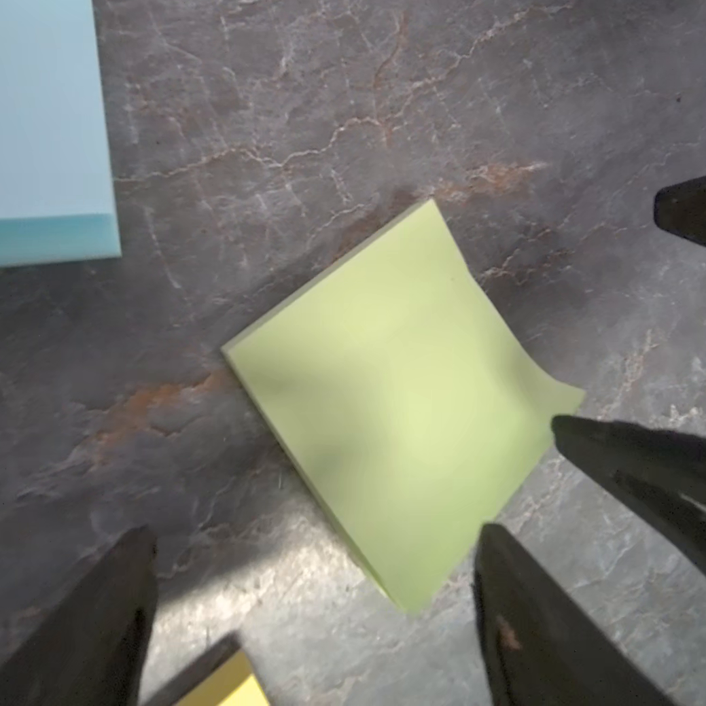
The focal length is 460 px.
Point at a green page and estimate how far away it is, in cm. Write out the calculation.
Location: (406, 401)
Endpoints: (315, 278), (497, 511)
Apparent span = sqrt((497 - 315)^2 + (511 - 278)^2) = 296 px
Physical span: about 9.7 cm
Distance from the camera = focal length * physical span / apparent span = 460 * 9.7 / 296 = 15.1 cm
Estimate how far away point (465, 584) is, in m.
0.148
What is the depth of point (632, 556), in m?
0.175
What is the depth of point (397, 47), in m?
0.153
